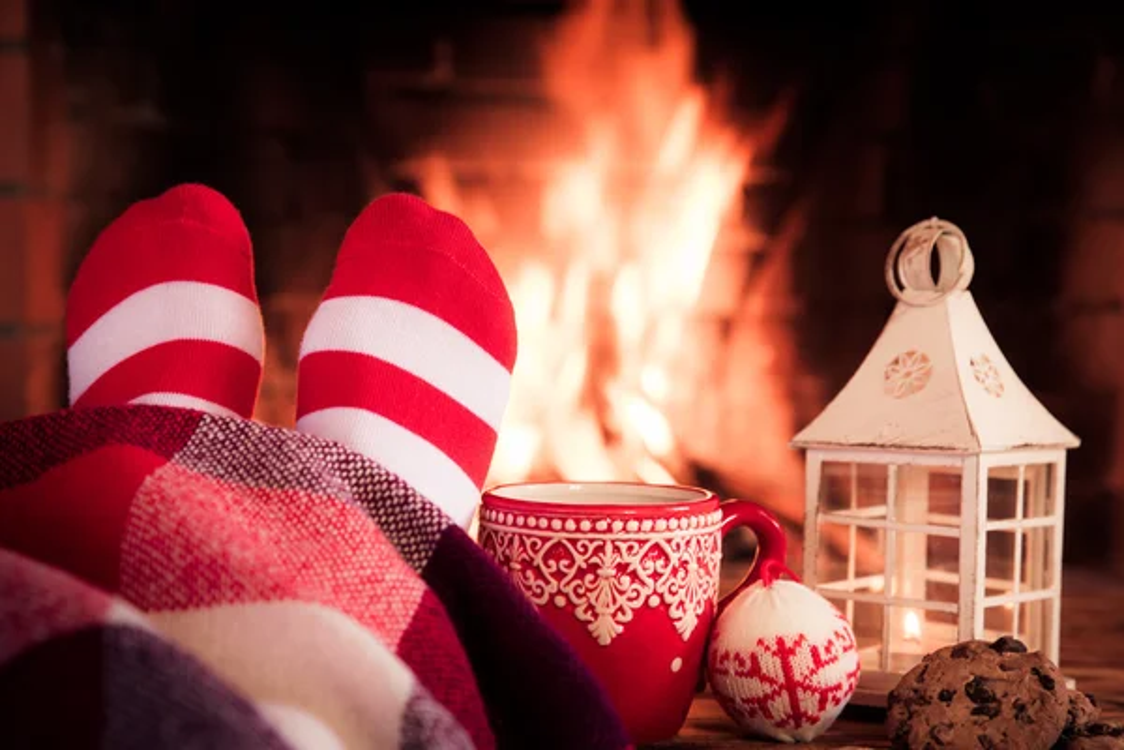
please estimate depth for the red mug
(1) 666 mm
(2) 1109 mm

1

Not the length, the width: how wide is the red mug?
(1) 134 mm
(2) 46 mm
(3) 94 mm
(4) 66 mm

3

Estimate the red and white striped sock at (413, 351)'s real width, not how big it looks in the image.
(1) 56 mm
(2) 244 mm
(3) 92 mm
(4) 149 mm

3

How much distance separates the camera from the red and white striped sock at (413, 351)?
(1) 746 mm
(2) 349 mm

1

